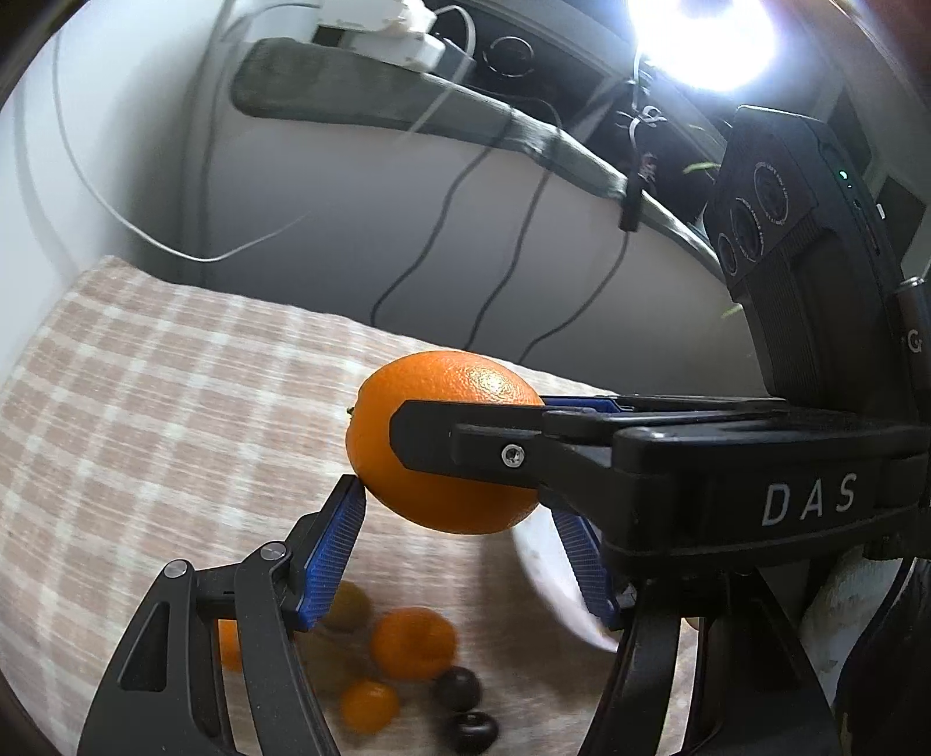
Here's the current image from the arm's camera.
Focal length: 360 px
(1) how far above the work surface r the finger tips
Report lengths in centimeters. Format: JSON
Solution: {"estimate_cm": 7.3}
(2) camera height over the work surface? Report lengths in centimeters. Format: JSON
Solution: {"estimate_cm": 18.2}
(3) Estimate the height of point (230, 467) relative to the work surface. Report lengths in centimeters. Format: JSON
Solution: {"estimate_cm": 0.0}
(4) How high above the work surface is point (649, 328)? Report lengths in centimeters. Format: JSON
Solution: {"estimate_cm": 2.8}
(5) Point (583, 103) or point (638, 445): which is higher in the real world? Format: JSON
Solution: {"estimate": "point (583, 103)"}
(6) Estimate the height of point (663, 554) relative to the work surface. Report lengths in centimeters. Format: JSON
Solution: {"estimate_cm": 15.2}
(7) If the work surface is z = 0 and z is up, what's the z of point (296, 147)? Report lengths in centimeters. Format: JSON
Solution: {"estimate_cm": 7.7}
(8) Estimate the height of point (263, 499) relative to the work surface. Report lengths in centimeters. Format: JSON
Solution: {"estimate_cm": 0.0}
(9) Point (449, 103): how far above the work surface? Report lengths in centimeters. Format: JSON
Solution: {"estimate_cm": 16.5}
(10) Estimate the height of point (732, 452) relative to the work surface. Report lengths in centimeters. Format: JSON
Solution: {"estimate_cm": 16.6}
